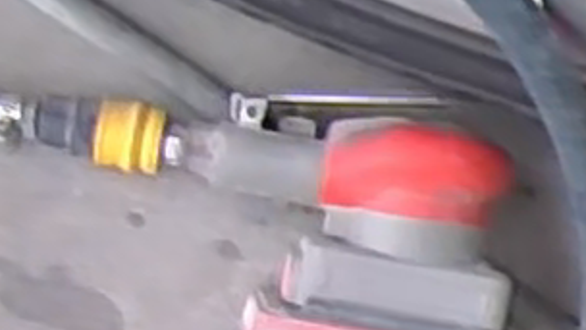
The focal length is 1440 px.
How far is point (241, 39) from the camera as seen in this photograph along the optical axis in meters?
0.564

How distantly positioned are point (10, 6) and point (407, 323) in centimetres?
19.3

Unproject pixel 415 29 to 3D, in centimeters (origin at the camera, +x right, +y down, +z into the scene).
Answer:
(4.0, -4.4, 48.0)

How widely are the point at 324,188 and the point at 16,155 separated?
12.6cm

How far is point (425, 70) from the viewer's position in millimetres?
495

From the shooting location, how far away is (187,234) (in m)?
0.544

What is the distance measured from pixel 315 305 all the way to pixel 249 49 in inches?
4.90

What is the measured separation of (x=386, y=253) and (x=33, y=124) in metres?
0.138

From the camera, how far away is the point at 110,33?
53.7cm

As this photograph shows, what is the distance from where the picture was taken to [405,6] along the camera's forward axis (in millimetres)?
471

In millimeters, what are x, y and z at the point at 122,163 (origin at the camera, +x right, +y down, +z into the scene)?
(-61, -1, 515)

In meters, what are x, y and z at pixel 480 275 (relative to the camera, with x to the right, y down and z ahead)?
(0.063, 0.037, 0.488)

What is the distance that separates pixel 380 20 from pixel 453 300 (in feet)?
0.316

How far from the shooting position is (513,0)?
1.248 feet

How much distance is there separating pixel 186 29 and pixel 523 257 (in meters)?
0.155

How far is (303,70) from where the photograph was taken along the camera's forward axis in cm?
57.6

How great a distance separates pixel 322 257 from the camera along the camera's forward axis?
0.489 metres

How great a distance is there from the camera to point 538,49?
39.6 centimetres
